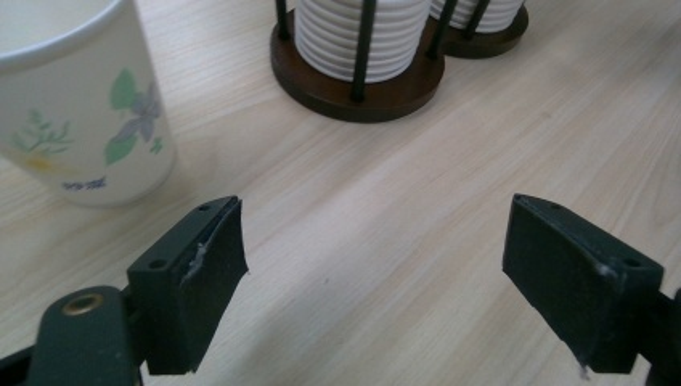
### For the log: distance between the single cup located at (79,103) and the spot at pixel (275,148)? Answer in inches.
3.4 inches.

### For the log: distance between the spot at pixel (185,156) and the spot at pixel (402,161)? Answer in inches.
4.3 inches.

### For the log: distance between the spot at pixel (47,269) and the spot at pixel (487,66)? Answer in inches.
10.4 inches.

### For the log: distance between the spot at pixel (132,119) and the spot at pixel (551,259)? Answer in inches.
5.3 inches.

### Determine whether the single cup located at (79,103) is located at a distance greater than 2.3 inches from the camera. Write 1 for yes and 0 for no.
1

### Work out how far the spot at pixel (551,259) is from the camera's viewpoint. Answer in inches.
3.0 inches.

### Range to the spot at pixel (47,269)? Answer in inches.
5.3 inches.

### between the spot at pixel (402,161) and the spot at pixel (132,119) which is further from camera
The spot at pixel (402,161).

